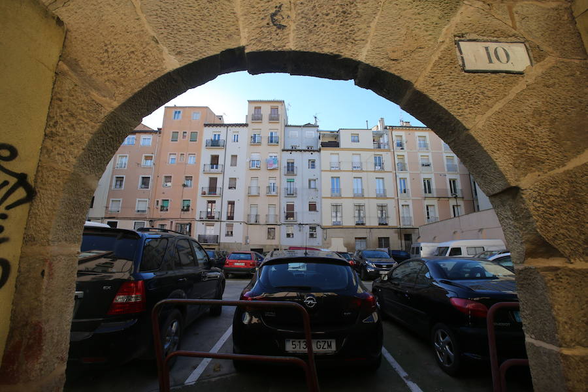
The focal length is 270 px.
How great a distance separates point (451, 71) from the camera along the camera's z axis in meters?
1.54

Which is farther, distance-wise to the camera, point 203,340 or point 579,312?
point 203,340

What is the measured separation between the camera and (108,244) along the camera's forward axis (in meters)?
3.10

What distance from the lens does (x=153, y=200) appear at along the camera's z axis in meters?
30.0

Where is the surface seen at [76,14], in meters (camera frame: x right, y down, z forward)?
(-1.33, -1.11, 1.62)

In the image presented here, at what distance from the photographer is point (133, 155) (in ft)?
103

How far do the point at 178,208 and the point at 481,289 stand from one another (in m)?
30.8

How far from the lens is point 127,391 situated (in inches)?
106

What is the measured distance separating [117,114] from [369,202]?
99.2ft

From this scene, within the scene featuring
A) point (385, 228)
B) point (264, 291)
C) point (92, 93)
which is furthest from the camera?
point (385, 228)

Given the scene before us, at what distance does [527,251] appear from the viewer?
1.33m

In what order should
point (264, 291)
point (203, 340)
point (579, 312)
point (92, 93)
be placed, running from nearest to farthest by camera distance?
1. point (579, 312)
2. point (92, 93)
3. point (264, 291)
4. point (203, 340)

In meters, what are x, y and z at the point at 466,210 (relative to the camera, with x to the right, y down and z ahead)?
(19.38, 1.58, 29.92)

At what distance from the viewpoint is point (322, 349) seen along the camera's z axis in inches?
107

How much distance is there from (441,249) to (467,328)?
500 inches

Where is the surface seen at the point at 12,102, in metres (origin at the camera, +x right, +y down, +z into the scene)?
(-1.39, -0.46, 1.31)

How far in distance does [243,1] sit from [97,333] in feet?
10.3

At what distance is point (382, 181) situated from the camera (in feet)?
101

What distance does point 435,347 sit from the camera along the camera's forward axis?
3447 millimetres

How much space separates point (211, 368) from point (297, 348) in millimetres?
1335

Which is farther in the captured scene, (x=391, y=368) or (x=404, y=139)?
(x=404, y=139)

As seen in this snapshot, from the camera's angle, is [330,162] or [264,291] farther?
[330,162]

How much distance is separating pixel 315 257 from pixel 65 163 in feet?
9.11
